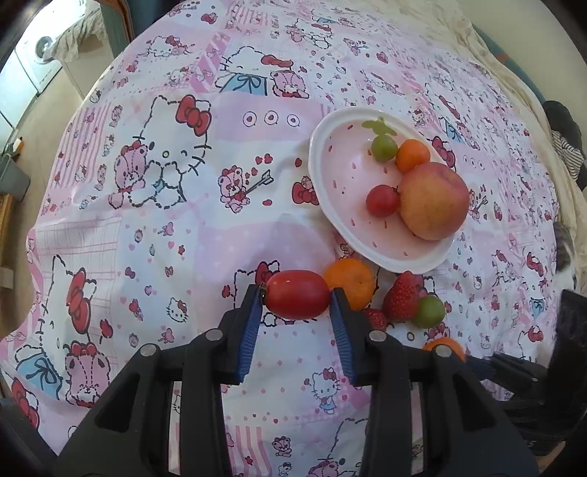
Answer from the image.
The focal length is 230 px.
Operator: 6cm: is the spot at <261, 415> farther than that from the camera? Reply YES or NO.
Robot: YES
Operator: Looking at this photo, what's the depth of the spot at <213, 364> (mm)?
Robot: 66mm
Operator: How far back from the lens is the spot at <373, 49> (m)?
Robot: 0.310m
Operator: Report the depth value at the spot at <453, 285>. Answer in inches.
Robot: 8.3in
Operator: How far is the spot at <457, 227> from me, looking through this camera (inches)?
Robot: 7.2in
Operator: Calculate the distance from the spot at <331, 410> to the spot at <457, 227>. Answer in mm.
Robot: 201mm
